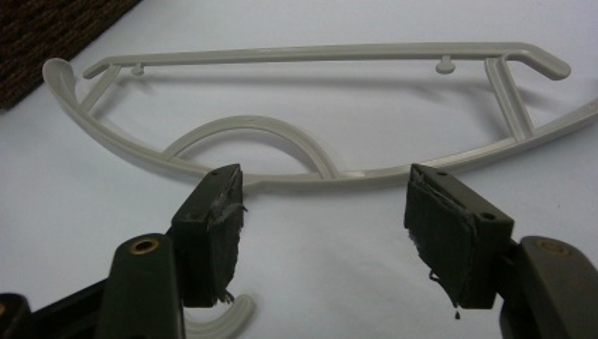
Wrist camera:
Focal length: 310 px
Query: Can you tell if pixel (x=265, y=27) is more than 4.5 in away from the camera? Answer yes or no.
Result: Yes
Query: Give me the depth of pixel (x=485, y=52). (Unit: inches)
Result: 8 in
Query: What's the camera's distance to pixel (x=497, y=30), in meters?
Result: 0.21 m
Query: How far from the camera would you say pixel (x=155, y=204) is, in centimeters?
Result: 20 cm
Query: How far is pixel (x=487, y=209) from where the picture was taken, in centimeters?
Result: 7 cm
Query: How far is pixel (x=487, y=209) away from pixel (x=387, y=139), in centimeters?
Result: 12 cm
